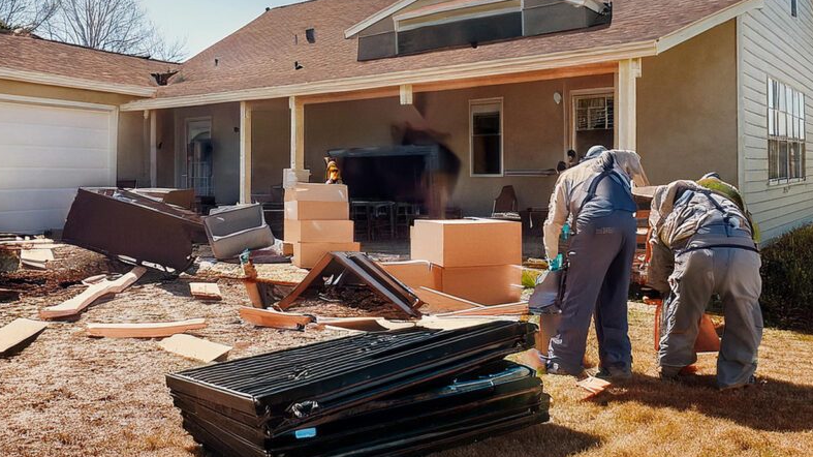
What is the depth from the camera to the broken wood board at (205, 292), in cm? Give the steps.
Opposite edges: (189, 290), (221, 291)
Real span across the view ≈ 33.4 cm
Span in pixels = √((221 − 189)² + (291 − 290)²) = 32 px
Focal length ≈ 690 px
Distance = focal length × real span ÷ span in pixels = 690 × 33.4 ÷ 32 = 720.2 cm
